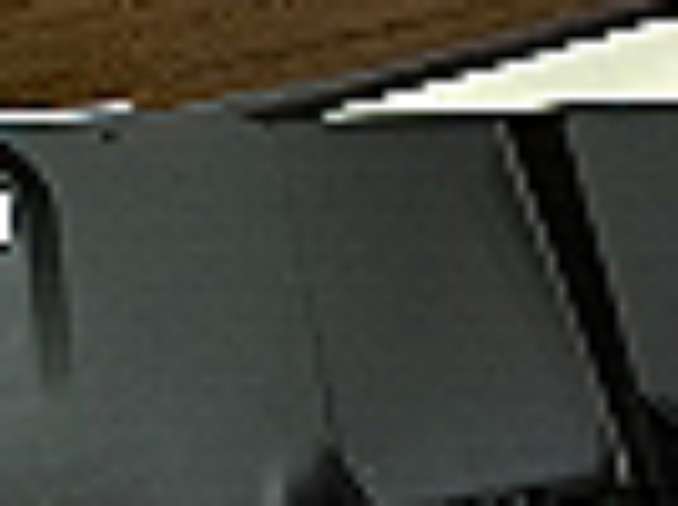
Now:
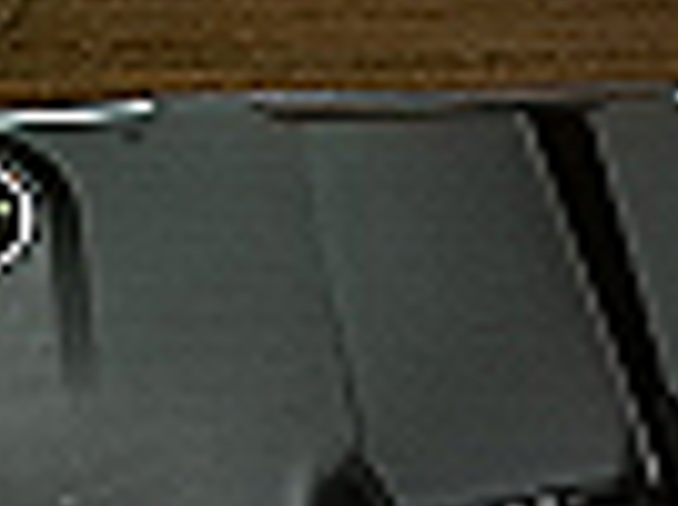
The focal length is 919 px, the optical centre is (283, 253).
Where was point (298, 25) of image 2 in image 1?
[191, 31]
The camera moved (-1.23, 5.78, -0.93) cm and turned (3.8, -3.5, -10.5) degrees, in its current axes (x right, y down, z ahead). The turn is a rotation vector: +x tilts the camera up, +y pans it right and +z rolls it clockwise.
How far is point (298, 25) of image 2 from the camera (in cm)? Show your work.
Match in image 1: (191, 31)
Lens distortion: small
Without the rotation = (191, 31) rotated by (-3.8, 3.5, 10.5) degrees = (284, 87)
Disparity in y = 87 − 25 = 62 px
Pixels from centre = 87 − 253 = -166 px
Depth = (focal length × move down − pixels from centre × move ahead) / disparity = (919 × 5.78 − (-166) × (-0.93)) / 62 = (5311.82 − 154.38) / 62 = 5157.44 / 62 = 83.2 cm
